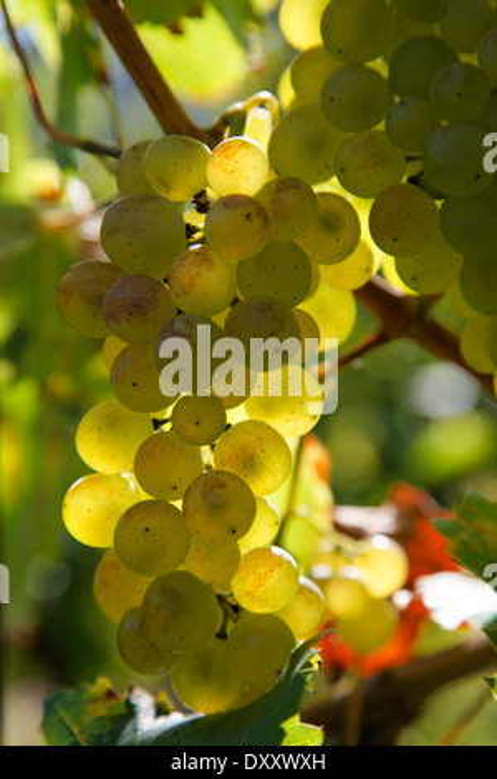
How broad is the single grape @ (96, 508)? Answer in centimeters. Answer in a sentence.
Width-wise, the single grape @ (96, 508) comes in at 1.5 centimeters.
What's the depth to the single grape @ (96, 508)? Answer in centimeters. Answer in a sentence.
Seen from the camera, the single grape @ (96, 508) lies at a depth of 26.3 centimeters.
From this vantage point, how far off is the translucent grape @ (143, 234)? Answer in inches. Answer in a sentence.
From the lens, the translucent grape @ (143, 234) is about 9.8 inches away.
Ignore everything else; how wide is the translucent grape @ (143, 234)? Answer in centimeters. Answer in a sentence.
To grasp the translucent grape @ (143, 234), the gripper must open about 1.6 centimeters.
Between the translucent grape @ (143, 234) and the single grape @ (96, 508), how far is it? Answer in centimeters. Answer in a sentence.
Between the single grape @ (96, 508) and the translucent grape @ (143, 234), the distance is 5.5 centimeters.
